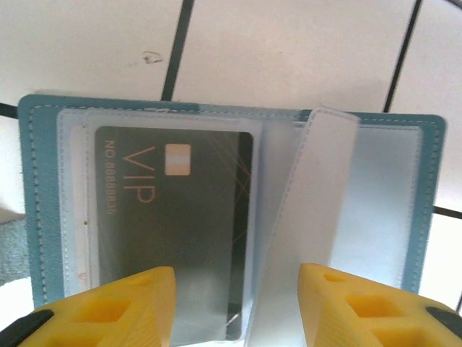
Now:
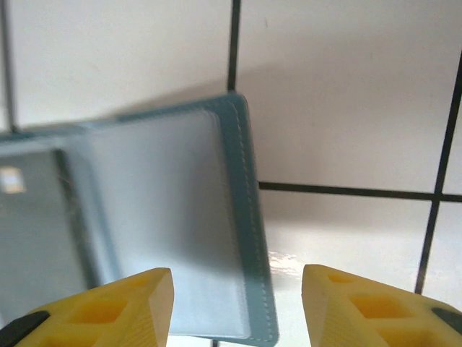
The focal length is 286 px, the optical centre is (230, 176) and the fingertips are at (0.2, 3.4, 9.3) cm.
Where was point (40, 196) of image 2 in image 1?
[205, 183]
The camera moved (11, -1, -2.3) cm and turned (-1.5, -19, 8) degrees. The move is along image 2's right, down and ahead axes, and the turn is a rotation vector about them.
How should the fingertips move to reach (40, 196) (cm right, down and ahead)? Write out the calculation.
In image 1: (205, 183)
Lens distortion: small
Corrected for the turn = (205, 183) rotated by (1.5, 19, -8) degrees = (302, 172)
Shift in x = 302 - 40 = 262 px
Pixels from centre = 302 - 230 = 72 px
Depth = (focal length * move right - pixels from centre * move ahead) / shift = (286 * 11 - 72 * (-2.3)) / 262 = (3146 - (-165.6)) / 262 = 3311.6 / 262 = 12.6 cm
Right of the camera ≈ -8.5 cm
Down from the camera ≈ 0.9 cm
From the fingertips = (right, down, depth) - fingertips = (-8.5, 0.9, 12.6) - (0.2, 3.4, 9.3) = (-8.7, -2.5, 3.3) cm
Between the fingers? no
